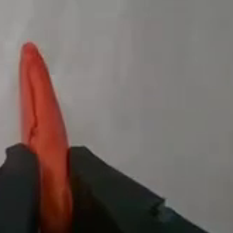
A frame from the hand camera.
Roughly how far is the surface at (82, 123) from the thin red stick at (38, 127) in the actual scene? (Unit: cm)
around 2 centimetres
At what distance from the camera does the thin red stick at (38, 127) appear? (Unit: cm)
around 11 centimetres
Say the depth of the surface at (226, 208). (Unit: cm)
around 12 centimetres
Judge whether the surface at (21, 133) lies more than 7 centimetres away from the camera. Reply YES or NO.
YES
quick q: the surface at (105, 3) farther from cam than the surface at (0, 123)? Reply YES or NO.
YES
Camera distance of the surface at (82, 123)? (Unit: cm)
around 12 centimetres
